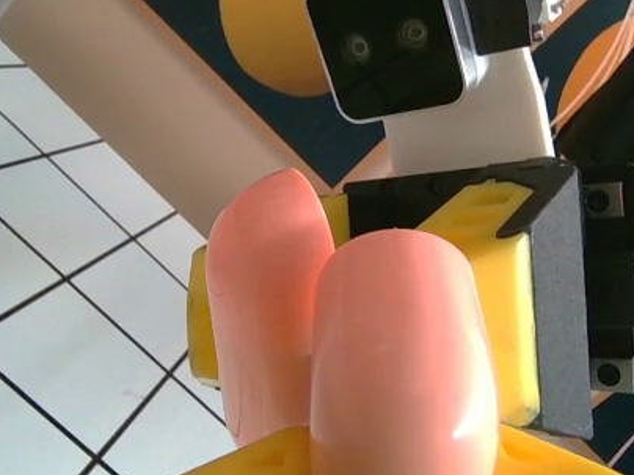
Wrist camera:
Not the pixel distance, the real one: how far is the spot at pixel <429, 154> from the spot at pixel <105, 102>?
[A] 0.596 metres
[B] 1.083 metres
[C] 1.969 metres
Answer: A
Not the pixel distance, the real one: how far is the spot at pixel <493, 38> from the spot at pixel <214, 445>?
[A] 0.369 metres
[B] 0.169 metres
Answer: A
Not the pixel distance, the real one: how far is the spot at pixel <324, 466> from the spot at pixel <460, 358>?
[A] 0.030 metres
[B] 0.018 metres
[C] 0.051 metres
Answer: B
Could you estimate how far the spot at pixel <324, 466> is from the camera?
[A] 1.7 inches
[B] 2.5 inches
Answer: B
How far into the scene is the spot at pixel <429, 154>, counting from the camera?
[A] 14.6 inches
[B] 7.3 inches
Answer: B
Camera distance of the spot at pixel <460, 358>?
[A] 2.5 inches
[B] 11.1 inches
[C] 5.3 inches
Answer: A
